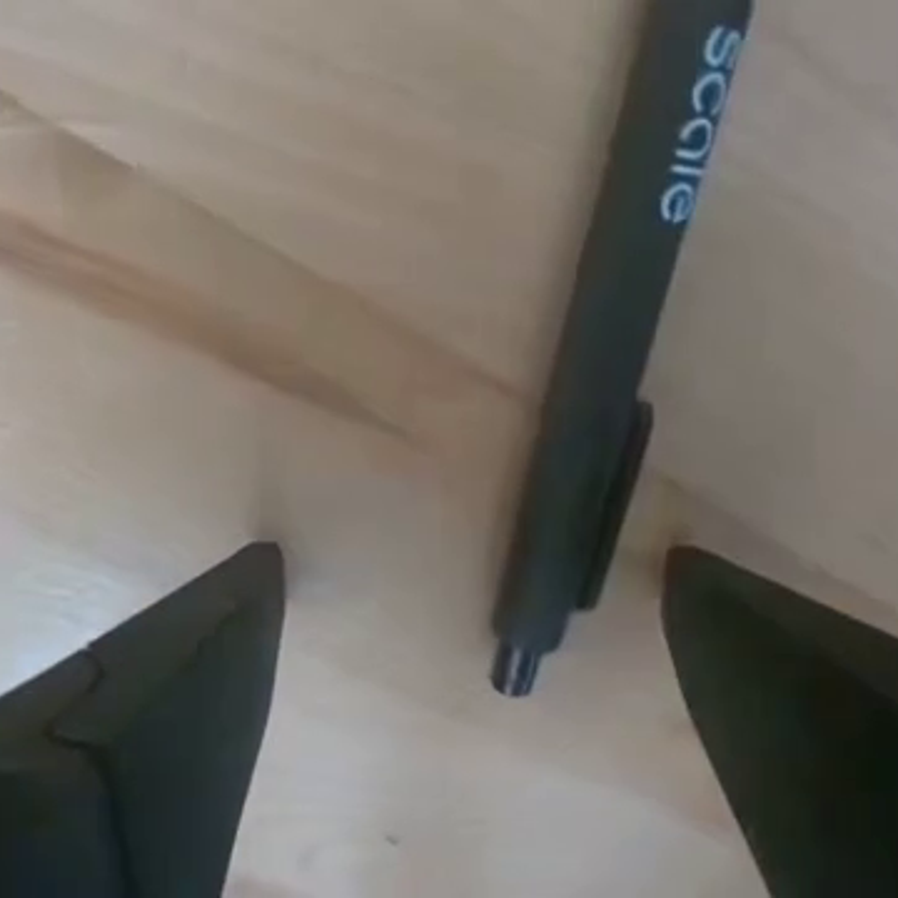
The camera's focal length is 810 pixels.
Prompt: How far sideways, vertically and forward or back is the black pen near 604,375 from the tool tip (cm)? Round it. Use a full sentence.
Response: To land the fingertips on the black pen near 604,375, translate the gripper 1 centimeter right, 3 centimeters up and 0 centimeters back.

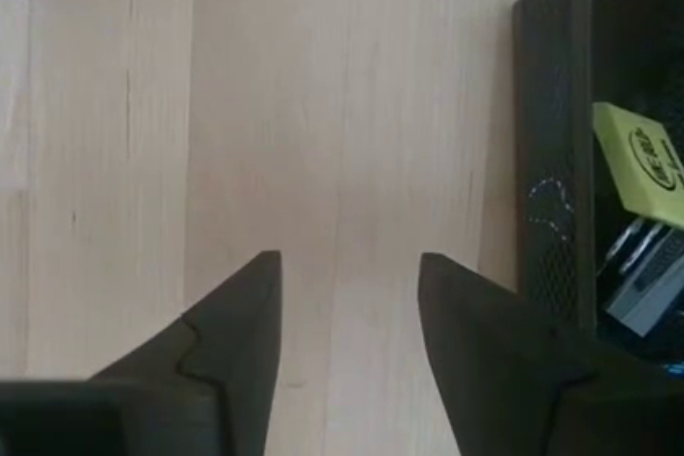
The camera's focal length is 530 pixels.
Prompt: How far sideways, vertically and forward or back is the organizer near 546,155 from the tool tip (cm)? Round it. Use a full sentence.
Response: To land the fingertips on the organizer near 546,155, translate the gripper 6 centimeters right, 2 centimeters up and 5 centimeters forward.

